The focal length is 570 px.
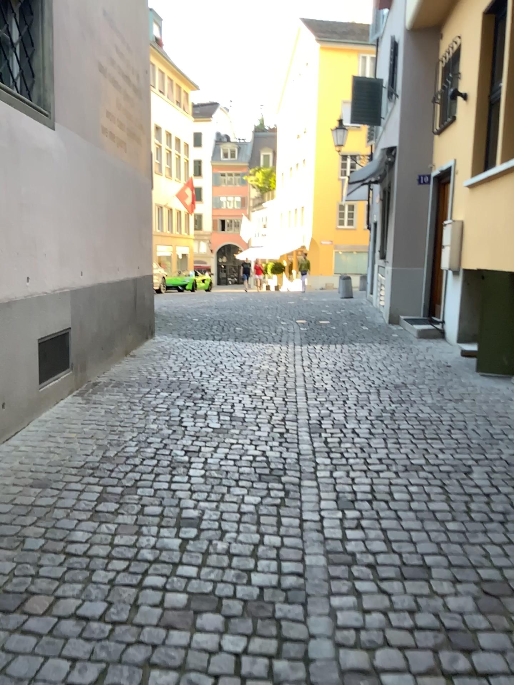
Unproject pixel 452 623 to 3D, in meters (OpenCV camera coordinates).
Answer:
(0.68, 1.00, 1.98)

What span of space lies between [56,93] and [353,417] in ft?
10.9

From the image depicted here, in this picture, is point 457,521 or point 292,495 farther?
point 292,495

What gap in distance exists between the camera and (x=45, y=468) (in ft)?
10.6

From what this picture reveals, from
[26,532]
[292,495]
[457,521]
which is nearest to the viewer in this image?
[26,532]

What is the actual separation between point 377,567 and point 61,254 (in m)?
3.28

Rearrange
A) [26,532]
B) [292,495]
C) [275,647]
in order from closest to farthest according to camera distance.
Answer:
[275,647] < [26,532] < [292,495]

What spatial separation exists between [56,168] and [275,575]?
331 cm

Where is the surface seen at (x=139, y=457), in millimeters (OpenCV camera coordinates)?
(-717, 753, 3490)

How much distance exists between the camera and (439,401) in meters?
4.89

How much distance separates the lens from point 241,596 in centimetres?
212

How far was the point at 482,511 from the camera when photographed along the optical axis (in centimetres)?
283

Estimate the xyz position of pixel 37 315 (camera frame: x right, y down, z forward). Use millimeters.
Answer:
(-1537, -135, 4000)

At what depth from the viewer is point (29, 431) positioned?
3887 millimetres

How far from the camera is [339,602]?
2117mm

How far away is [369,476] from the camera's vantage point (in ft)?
10.9

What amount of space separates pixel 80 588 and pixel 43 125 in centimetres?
310

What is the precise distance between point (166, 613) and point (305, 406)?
9.54 ft

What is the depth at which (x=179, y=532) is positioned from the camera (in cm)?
259

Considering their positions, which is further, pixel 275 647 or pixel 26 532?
pixel 26 532

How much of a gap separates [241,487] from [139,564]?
921mm

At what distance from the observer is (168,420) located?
4309 mm
